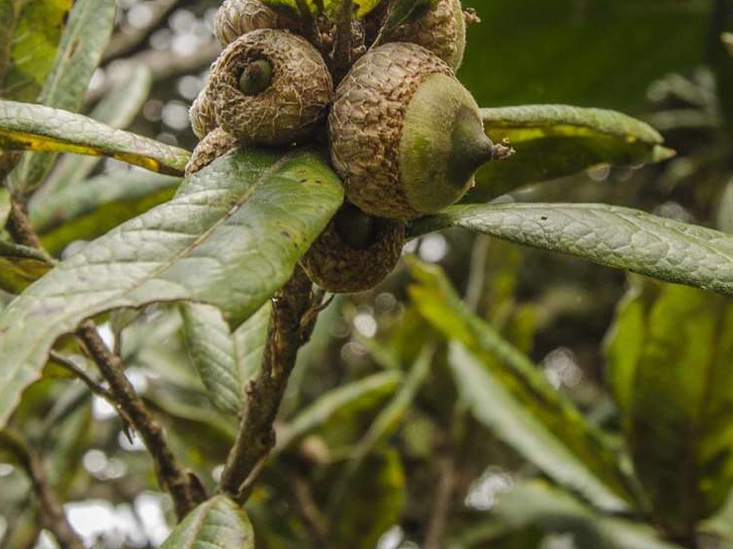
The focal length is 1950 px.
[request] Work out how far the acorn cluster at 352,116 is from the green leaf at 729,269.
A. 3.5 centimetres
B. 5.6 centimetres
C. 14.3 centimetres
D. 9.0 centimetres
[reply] B.
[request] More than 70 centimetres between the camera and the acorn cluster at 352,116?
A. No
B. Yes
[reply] A.
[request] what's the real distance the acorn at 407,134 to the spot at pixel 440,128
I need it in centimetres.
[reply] 0.5 centimetres.
